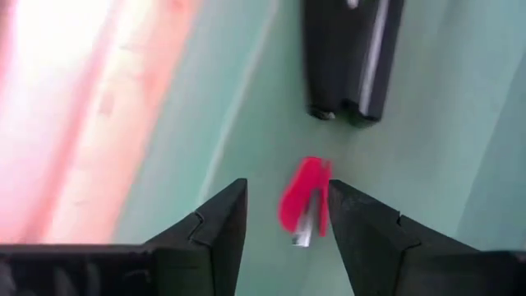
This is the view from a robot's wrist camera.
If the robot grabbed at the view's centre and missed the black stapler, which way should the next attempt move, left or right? right
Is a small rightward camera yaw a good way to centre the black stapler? yes
